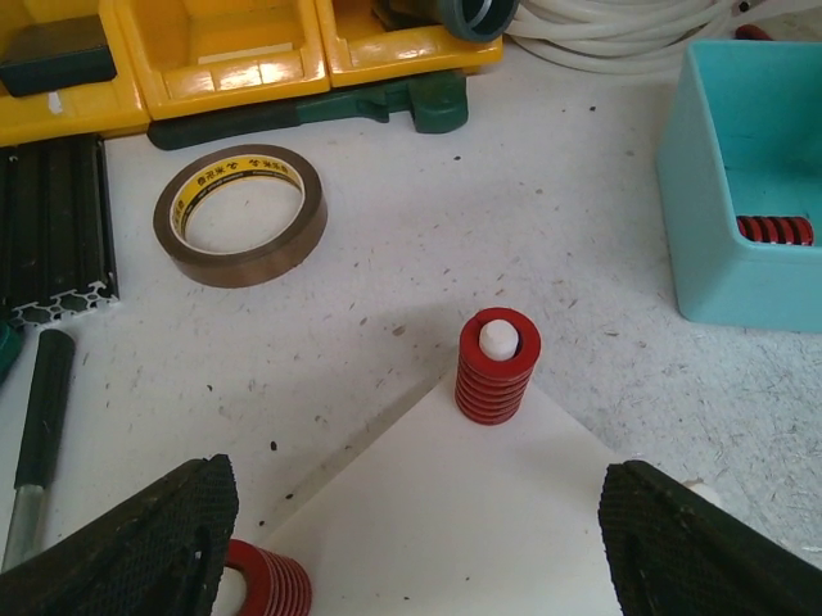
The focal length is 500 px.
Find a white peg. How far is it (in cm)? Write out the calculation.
Position in the image: (498, 338)
Opposite edges: (498, 320), (498, 361)
Size in the image = 361 - 320 = 41 px
Physical size ≈ 1.5 cm
Distance = focal length * physical size / size in the image = 500 * 1.5 / 41 = 18.3 cm
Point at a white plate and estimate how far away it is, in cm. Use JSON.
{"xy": [450, 512], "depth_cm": 21.1}
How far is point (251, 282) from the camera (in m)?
0.282
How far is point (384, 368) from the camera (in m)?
0.254
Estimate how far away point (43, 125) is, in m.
0.320
